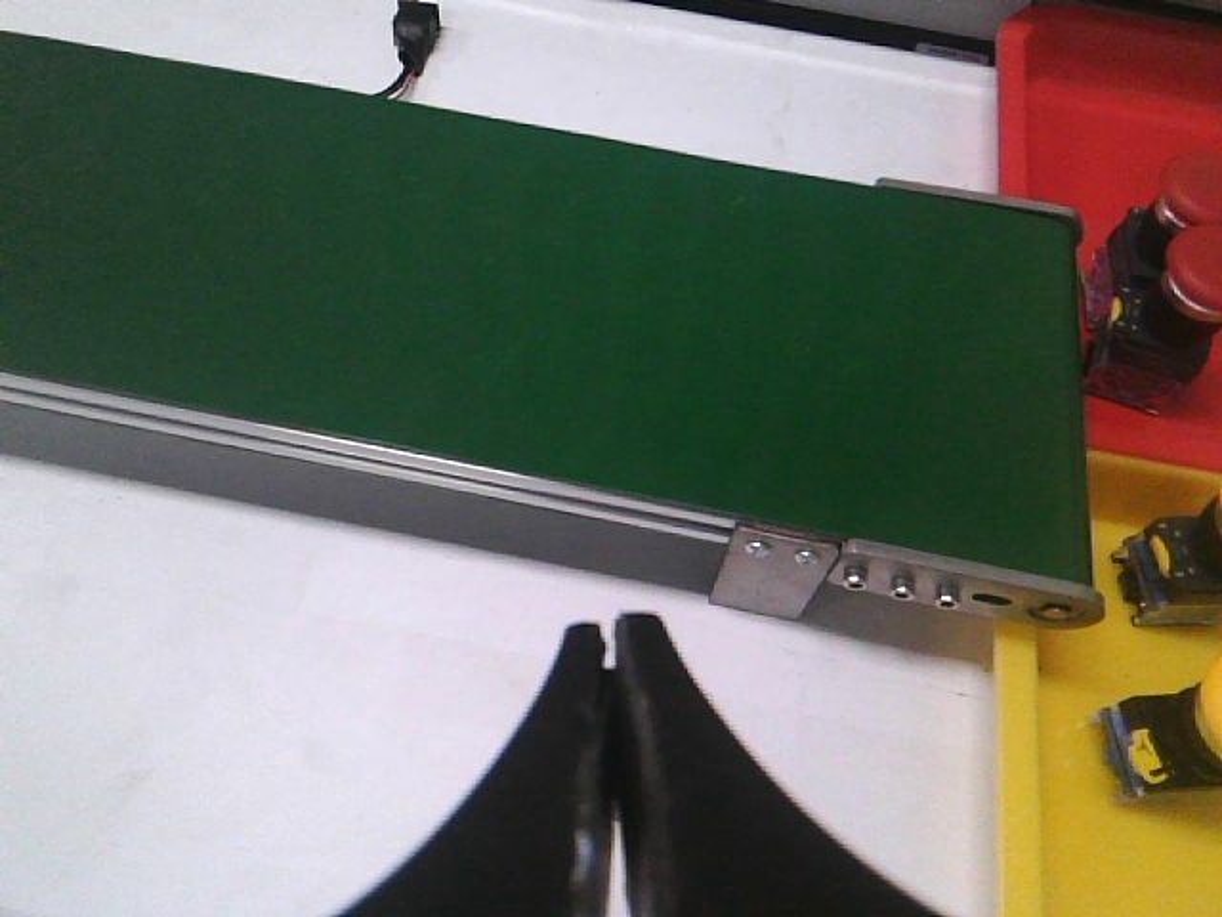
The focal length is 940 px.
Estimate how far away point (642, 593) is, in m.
0.352
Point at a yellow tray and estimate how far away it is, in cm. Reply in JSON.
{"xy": [1083, 851], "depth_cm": 31.3}
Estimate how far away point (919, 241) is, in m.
0.348
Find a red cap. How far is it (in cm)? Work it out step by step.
Position in the image: (1194, 253)
Edge pixels: (1193, 228), (1193, 318)
Apparent size = 318 - 228 = 90 px
Physical size ≈ 3.4 cm
Depth = focal length * physical size / apparent size = 940 * 3.4 / 90 = 35.5 cm
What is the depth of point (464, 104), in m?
0.471
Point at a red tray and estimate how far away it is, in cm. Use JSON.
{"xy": [1110, 94], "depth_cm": 48.5}
